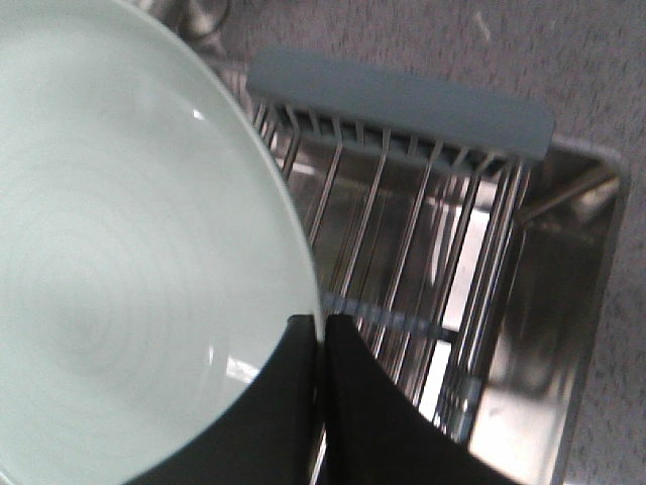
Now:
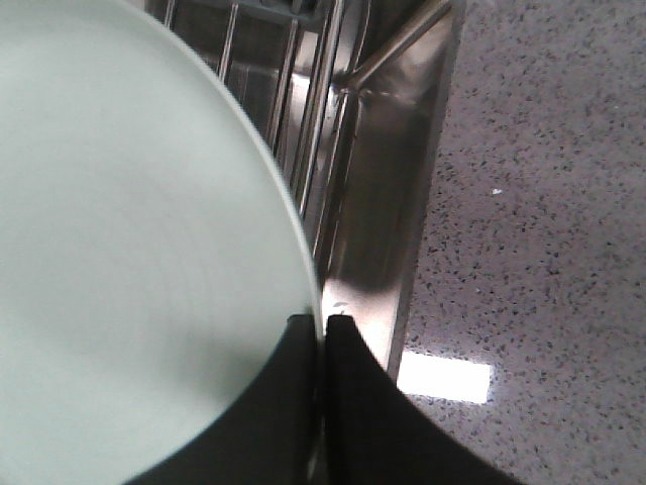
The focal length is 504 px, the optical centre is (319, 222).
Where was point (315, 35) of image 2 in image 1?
[492, 185]
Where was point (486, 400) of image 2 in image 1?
out of view
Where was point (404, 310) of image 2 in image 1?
[572, 422]
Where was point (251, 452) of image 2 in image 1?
on the gripper
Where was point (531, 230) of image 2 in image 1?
out of view
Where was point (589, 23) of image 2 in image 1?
out of view
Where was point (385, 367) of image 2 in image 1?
[552, 474]
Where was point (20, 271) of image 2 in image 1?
hidden
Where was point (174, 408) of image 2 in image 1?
hidden
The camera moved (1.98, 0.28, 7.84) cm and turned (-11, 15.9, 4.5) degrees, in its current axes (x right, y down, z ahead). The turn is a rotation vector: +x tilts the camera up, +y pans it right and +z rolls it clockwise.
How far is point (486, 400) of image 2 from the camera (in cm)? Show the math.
Match in image 1: out of view, so can't triangulate
Depth by eye ≈ 24.0 cm
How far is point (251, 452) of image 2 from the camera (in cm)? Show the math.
Match in image 1: it moves with the camera, so can't triangulate
Depth by eye ≈ 6.5 cm
